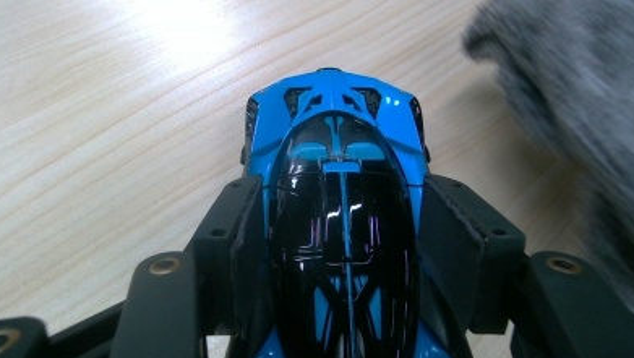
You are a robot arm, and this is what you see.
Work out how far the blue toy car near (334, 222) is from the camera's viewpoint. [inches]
3.4 inches.
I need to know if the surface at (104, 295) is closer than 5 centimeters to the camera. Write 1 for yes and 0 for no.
0
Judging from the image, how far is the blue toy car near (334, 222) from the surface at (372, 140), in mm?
36 millimeters.
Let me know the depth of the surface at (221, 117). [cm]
16.0 centimeters.
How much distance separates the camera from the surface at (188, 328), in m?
0.051 meters.
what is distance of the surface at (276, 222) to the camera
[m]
0.092 meters.
